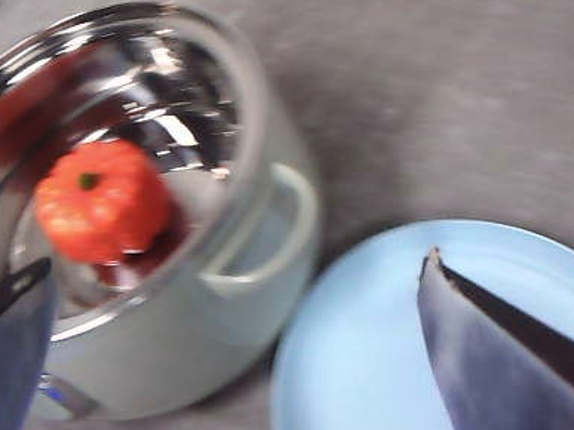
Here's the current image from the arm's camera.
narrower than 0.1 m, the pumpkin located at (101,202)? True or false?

True.

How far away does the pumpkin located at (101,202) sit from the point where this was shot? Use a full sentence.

The pumpkin located at (101,202) appears at a camera distance of 38.8 cm.

